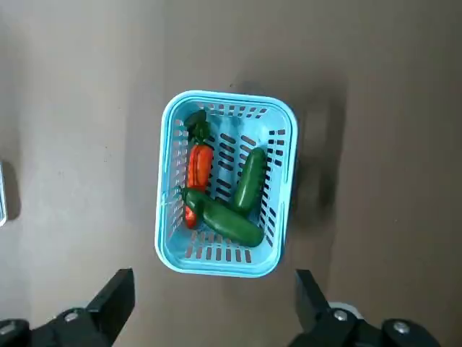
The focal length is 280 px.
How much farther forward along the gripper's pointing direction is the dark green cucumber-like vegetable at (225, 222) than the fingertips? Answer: About 33.8 centimetres, forward only.
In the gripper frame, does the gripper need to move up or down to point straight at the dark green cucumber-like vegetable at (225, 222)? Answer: The gripper should go down.
